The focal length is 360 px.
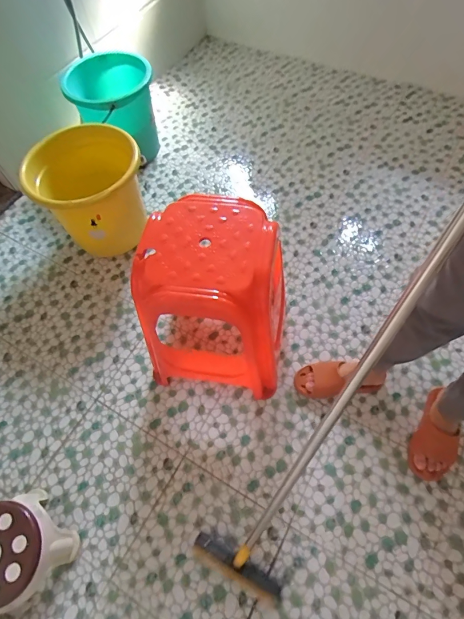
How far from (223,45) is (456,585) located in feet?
8.030

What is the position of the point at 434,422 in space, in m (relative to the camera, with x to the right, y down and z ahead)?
(0.511, 0.284, 0.915)

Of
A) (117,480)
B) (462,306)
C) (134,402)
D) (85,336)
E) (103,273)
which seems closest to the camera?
(462,306)

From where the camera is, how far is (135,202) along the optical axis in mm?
1102

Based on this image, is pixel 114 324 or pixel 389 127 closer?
pixel 114 324

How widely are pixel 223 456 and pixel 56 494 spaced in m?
0.434

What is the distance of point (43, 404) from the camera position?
1.038 m

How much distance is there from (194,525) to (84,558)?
0.266m

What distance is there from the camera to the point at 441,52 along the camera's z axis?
5.581 feet

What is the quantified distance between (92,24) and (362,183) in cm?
112.8

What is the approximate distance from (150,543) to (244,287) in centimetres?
65.8

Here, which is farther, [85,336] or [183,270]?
[85,336]

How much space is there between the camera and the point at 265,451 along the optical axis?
3.083 ft

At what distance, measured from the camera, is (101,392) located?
1.045 meters

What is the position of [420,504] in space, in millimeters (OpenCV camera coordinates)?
(448, 463, 863)

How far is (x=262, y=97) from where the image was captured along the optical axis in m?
1.709

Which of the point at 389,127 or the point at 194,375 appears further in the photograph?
the point at 389,127

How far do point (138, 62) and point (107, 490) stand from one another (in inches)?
57.17

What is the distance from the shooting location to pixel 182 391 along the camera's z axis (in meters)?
1.024

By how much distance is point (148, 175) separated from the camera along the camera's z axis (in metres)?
1.462

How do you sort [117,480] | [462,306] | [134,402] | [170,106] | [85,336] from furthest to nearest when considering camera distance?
[170,106]
[85,336]
[134,402]
[117,480]
[462,306]

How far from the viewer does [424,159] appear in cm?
143.9

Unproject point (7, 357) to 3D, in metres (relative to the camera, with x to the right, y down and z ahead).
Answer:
(-0.688, 0.146, 1.114)
